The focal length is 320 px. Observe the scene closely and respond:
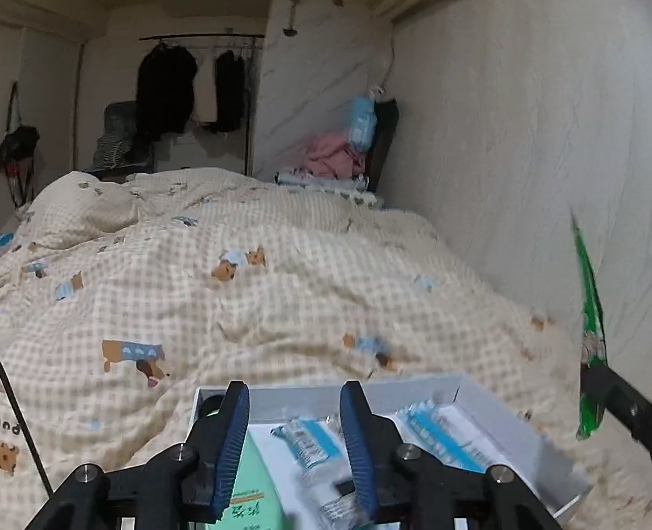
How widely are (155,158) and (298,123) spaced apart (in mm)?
1225

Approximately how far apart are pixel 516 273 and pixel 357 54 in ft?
5.75

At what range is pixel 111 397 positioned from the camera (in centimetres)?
24.3

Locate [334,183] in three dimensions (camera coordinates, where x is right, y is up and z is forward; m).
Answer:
(0.043, 0.371, 1.433)

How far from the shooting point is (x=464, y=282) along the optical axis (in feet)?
1.69

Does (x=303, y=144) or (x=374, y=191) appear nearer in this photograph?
(x=374, y=191)

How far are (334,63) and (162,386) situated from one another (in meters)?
2.09

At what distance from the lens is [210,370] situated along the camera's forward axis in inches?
11.69

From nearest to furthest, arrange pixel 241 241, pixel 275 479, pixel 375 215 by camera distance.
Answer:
pixel 275 479 < pixel 241 241 < pixel 375 215

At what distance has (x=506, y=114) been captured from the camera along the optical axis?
2.520 ft

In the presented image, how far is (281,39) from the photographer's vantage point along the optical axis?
5.471ft

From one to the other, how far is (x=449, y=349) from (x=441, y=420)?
0.11m

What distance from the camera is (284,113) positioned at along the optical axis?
74.60 inches

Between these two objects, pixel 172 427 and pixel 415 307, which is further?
pixel 415 307

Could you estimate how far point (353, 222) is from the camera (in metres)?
0.99

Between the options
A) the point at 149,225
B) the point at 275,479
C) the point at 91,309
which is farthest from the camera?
the point at 149,225

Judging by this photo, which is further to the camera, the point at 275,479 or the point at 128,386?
the point at 128,386

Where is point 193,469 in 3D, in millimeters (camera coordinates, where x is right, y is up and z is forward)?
(-32, -50, 63)

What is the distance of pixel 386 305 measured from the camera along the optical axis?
15.25 inches

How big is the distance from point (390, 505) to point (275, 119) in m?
2.12

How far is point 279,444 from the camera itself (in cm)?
22.6

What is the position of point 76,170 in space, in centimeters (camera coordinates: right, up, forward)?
(-205.6, 90.1, 206.0)

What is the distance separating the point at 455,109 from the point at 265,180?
1.35m
